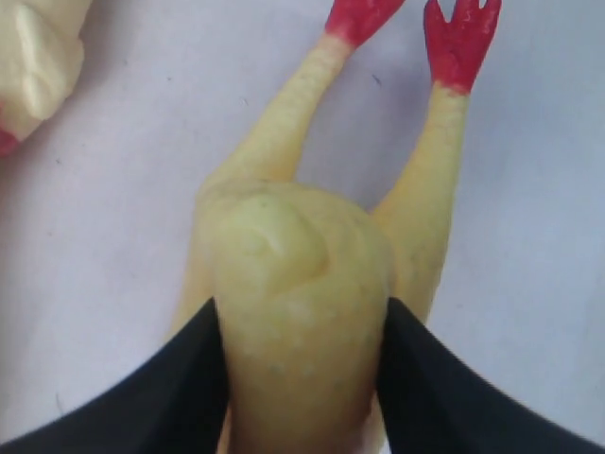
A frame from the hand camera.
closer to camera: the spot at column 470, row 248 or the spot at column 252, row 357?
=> The spot at column 252, row 357
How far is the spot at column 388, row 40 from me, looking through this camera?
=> 21.4 centimetres
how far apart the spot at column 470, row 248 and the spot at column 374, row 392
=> 11.2 centimetres
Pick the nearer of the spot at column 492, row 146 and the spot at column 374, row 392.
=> The spot at column 374, row 392
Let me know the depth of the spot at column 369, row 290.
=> 9.9 centimetres
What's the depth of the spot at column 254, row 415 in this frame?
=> 9.2 centimetres
